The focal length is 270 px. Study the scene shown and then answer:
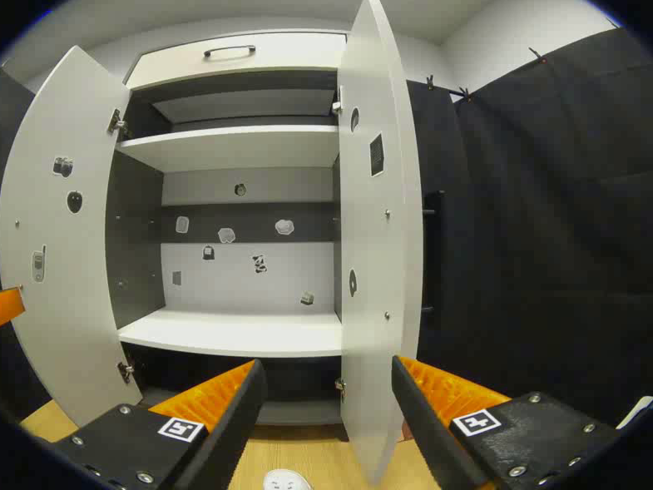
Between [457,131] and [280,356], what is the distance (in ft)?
3.90

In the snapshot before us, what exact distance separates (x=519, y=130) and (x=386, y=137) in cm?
100.9

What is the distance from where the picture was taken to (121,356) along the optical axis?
15.16 inches

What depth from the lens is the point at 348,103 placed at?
1.204ft

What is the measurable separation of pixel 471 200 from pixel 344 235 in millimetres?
816

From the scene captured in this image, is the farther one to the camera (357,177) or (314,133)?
(314,133)

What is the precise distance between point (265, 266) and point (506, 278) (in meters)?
0.86

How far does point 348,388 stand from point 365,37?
593mm

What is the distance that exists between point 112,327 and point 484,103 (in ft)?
5.23

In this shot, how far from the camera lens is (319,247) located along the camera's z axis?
28.62 inches

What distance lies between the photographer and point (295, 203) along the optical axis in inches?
28.30

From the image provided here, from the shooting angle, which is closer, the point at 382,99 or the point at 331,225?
the point at 382,99

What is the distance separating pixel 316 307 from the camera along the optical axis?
0.72 m

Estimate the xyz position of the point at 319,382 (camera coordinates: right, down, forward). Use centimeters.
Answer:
(-1.8, 41.3, 61.5)

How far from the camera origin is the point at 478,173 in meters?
0.95

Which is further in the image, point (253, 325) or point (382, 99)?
point (253, 325)

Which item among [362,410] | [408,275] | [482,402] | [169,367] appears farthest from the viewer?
[169,367]

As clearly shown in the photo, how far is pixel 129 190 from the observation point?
0.48 meters

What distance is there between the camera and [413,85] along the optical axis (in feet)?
3.32

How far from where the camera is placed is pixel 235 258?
697mm

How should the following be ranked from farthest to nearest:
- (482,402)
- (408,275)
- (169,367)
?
(169,367)
(408,275)
(482,402)

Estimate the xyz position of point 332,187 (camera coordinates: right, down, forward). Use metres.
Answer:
(0.017, -0.184, 0.731)

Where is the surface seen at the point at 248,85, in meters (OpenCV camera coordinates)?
(-0.186, -0.430, 0.503)
